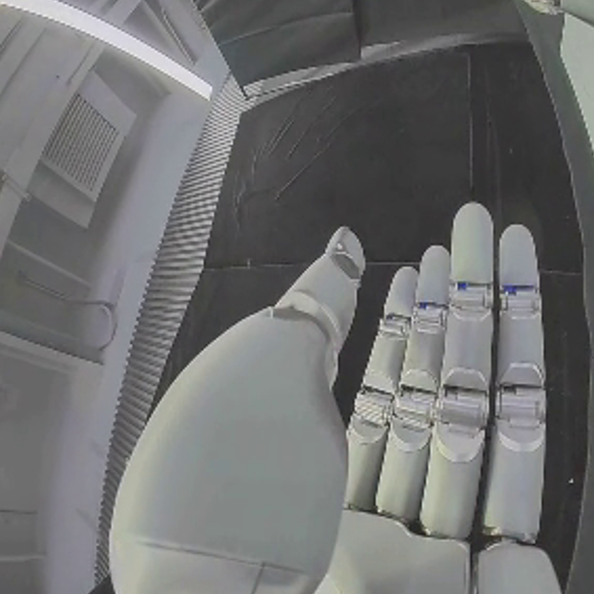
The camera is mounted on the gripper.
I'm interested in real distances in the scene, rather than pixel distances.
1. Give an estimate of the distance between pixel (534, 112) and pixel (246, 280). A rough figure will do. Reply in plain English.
Somewhere around 1.1 m.
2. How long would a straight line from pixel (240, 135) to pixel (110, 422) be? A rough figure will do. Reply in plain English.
1.4 m or so.
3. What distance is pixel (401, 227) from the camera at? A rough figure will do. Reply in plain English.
0.8 m, roughly.
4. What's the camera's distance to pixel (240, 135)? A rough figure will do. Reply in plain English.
Close to 1.4 m.
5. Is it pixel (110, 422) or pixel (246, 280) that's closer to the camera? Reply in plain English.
It's pixel (246, 280).
